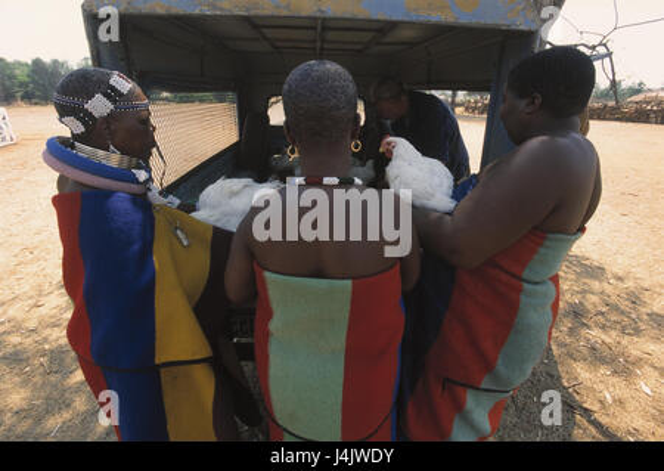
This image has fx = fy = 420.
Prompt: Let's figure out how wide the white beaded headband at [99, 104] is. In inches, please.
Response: 2.1 inches.

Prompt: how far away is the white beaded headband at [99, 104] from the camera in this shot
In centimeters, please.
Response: 95.0 centimeters.

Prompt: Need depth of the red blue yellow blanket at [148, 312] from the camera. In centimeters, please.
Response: 95.0 centimeters.

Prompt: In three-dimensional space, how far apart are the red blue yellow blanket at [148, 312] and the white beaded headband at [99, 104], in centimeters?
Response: 48.1 centimeters.

